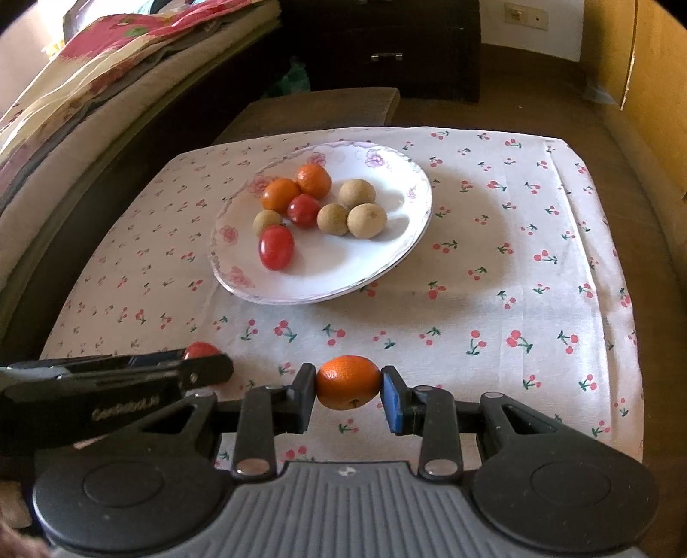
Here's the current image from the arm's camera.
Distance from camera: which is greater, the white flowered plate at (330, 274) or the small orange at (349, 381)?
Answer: The white flowered plate
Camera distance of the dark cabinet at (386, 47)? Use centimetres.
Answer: 72.4 cm
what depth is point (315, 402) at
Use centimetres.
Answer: 19.8 cm
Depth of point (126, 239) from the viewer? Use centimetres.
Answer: 34.2 cm
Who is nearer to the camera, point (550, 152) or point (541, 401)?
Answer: Point (541, 401)
